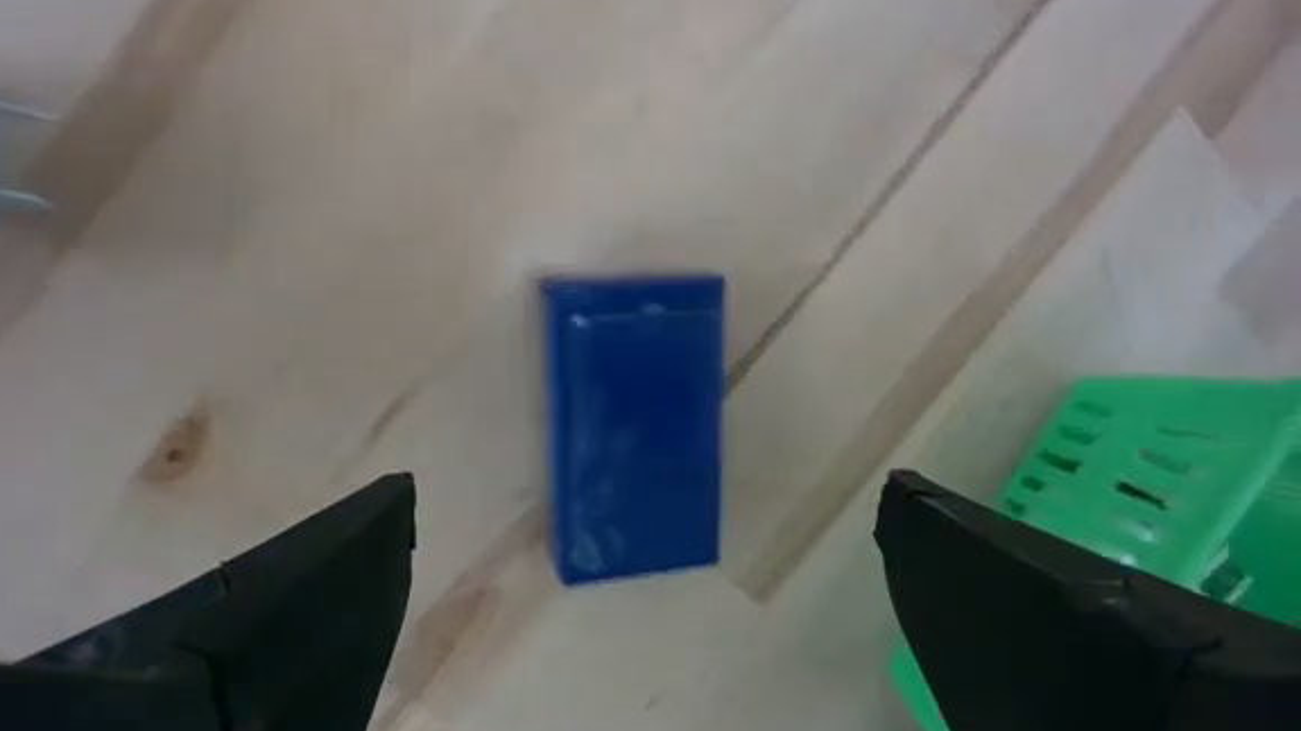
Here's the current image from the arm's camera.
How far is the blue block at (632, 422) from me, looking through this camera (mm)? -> Its depth is about 141 mm.
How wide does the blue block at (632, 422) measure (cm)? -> Roughly 3.5 cm.
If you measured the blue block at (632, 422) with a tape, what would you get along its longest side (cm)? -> 6.0 cm, roughly.
